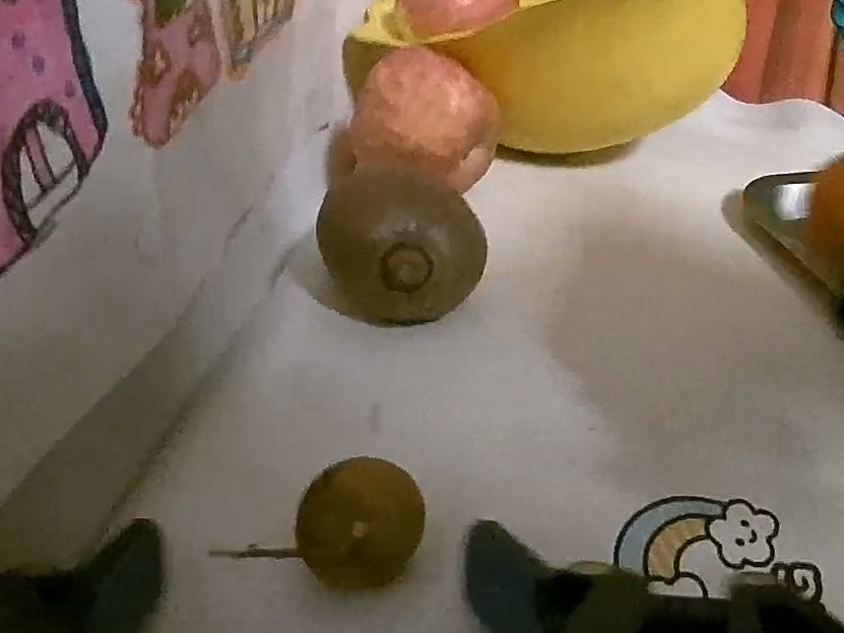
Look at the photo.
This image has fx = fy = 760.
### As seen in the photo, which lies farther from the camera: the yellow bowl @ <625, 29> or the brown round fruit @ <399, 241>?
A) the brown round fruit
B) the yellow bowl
B

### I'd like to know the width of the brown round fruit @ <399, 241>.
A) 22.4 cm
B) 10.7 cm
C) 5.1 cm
C

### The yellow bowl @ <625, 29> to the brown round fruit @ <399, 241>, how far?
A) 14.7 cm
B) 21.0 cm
A

